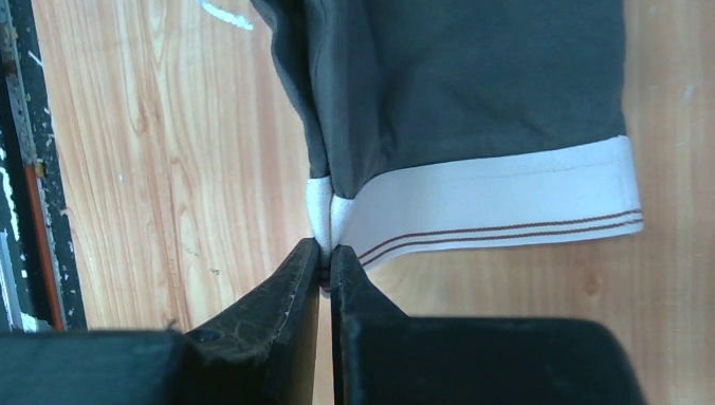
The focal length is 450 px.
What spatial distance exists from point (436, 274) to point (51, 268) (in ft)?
0.747

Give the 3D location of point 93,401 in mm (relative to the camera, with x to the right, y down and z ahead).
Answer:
(-18, 14, 30)

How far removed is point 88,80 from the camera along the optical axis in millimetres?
230

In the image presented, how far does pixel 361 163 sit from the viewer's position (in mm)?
164

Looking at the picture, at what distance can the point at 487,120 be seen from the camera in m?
0.183

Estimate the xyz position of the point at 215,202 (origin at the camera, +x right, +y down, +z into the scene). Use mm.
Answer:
(-71, 0, 223)

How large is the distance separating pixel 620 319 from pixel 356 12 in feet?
0.528

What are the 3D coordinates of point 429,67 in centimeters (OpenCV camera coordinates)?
(2.9, -5.4, 18.2)

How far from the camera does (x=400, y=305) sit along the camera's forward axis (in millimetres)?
209

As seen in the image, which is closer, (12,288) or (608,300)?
(608,300)

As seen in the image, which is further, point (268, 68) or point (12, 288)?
point (12, 288)

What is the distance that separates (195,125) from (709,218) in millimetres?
223

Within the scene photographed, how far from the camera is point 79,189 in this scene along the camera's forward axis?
0.789 feet

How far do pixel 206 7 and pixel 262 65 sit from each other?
0.129ft

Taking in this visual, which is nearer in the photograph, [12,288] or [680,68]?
[680,68]

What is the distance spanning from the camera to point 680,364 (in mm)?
185

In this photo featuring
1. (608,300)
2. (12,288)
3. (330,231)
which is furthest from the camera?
(12,288)

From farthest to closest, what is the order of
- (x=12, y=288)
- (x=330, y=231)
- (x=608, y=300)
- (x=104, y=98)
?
(x=12, y=288), (x=104, y=98), (x=608, y=300), (x=330, y=231)

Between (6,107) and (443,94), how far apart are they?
0.248 m

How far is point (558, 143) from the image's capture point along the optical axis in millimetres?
180

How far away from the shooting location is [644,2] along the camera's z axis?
17.0 cm

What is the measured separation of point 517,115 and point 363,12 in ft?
0.237

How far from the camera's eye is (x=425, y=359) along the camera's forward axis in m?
0.033
